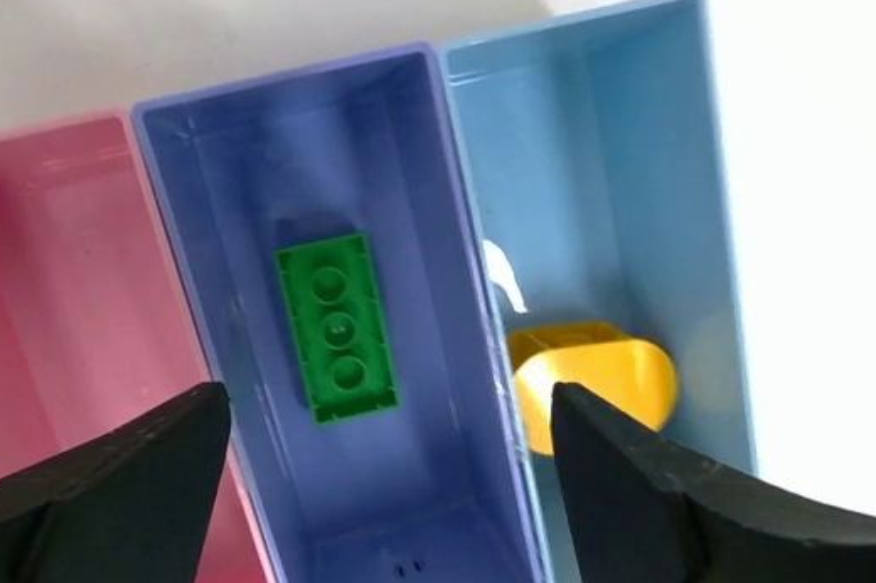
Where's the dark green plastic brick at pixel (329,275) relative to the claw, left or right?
left

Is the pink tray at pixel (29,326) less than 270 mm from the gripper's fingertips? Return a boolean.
True

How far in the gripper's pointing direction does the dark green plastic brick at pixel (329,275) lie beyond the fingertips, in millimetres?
Still 74 mm.

